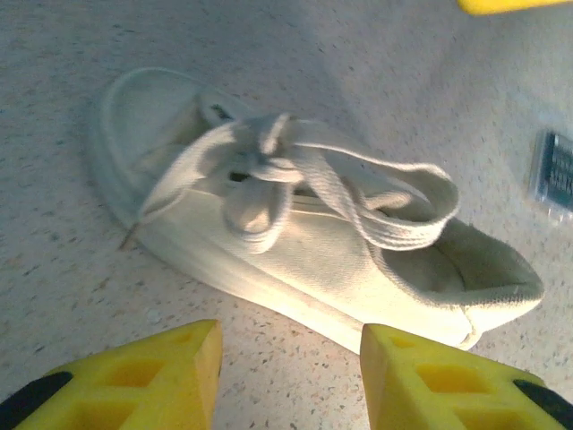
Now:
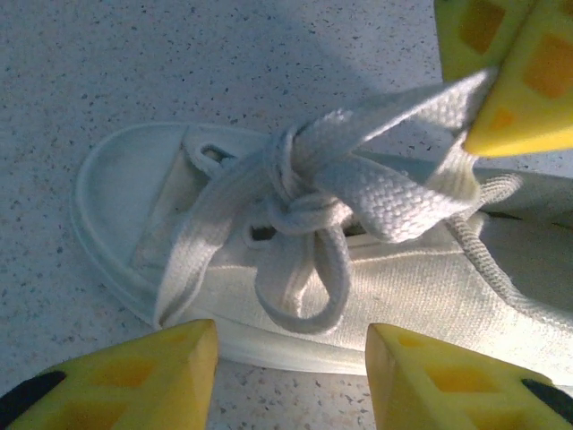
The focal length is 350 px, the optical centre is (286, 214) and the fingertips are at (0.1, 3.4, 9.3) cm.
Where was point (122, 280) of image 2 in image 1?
[121, 178]
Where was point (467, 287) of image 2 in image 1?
[355, 245]
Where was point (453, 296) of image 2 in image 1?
[345, 249]
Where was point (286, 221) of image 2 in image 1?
[258, 169]
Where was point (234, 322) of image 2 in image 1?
[193, 232]
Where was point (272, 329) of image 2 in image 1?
[220, 245]
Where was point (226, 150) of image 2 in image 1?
[229, 112]
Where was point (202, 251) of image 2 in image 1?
[189, 176]
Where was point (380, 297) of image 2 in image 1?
[301, 241]
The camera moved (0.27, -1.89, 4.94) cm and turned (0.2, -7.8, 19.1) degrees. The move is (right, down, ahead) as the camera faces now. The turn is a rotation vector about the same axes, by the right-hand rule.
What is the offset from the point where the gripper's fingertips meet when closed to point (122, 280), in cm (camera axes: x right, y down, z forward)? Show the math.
In image 1: (121, 178)
Lens distortion: small
Without the rotation = (121, 178) rotated by (-0.2, 7.8, -19.1) degrees = (173, 226)
Shift in y = 226 − 280 = -54 px
Pixels from centre = 226 − 214 = 12 px
Depth = (focal length × move down − pixels from centre × move ahead) ÷ shift = (350 × (-1.89) − 12 × 4.94) ÷ (-54) = (-661.5 − 59.28) ÷ (-54) = -720.78 ÷ (-54) = 13.3 cm
Right of the camera = (x − centre x) × depth ÷ focal length = (122 − 286) × 13.3 ÷ 350 = -6.2 cm
Down from the camera = (y − centre y) × depth ÷ focal length = (280 − 214) × 13.3 ÷ 350 = 2.5 cm
From the fingertips = (right, down, depth) − fingertips = (-6.2, 2.5, 13.3) − (0.1, 3.4, 9.3) = (-6.3, -0.9, 4.0) cm
If I closed now, would that point be between the fingertips? no
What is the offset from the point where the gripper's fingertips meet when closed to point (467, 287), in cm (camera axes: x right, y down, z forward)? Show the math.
In image 1: (355, 245)
Lens distortion: small
Without the rotation = (355, 245) rotated by (-0.2, 7.8, -19.1) degrees = (412, 214)
Shift in y = 214 − 287 = -73 px
Pixels from centre = 214 − 214 = 0 px
Depth = (focal length × move down − pixels from centre × move ahead) ÷ shift = (350 × (-1.89) − 0 × 4.94) ÷ (-73) = (-661.5 − 0) ÷ (-73) = -661.5 ÷ (-73) = 9.1 cm
Right of the camera = (x − centre x) × depth ÷ focal length = (467 − 286) × 9.1 ÷ 350 = 4.7 cm
Down from the camera = (y − centre y) × depth ÷ focal length = (287 − 214) × 9.1 ÷ 350 = 1.9 cm
From the fingertips = (right, down, depth) − fingertips = (4.7, 1.9, 9.1) − (0.1, 3.4, 9.3) = (4.6, -1.5, -0.2) cm
If I closed now, would that point be between the fingertips? maybe
